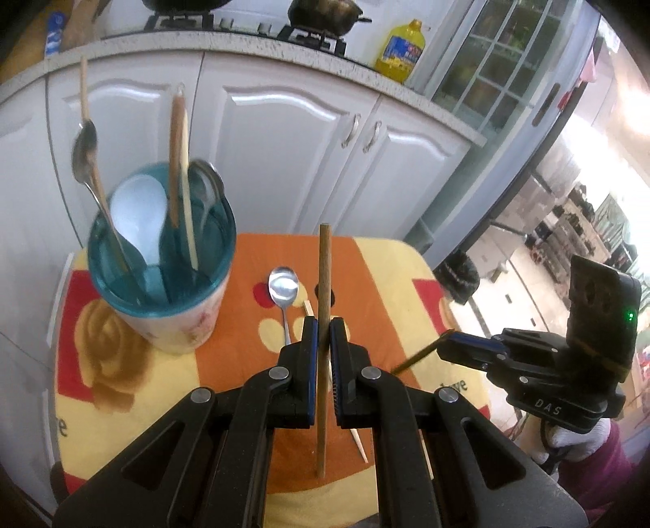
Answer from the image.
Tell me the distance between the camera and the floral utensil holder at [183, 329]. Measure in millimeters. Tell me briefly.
Estimated at 162 mm.
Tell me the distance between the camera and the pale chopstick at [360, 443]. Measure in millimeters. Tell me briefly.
About 218 mm from the camera.
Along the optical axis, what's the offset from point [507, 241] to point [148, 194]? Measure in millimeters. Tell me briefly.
Estimated -1102 mm.
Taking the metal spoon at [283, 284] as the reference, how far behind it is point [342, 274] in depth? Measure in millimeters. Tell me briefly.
by 64 mm
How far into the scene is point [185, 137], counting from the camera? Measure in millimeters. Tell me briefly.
Close to 160 mm.
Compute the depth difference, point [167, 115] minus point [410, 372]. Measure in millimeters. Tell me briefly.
About 127 mm.
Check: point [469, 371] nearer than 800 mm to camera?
yes
